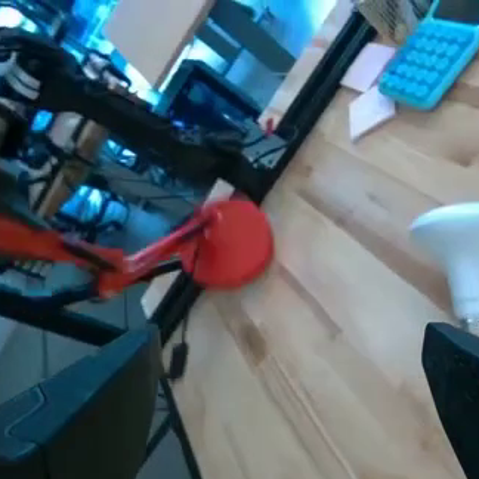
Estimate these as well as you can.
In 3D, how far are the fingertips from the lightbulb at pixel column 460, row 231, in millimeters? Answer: It's 351 mm.
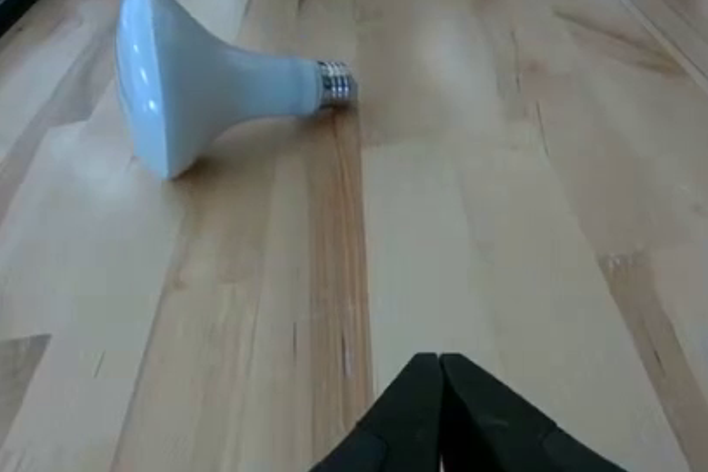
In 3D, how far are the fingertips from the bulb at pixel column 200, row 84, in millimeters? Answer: It's 215 mm.
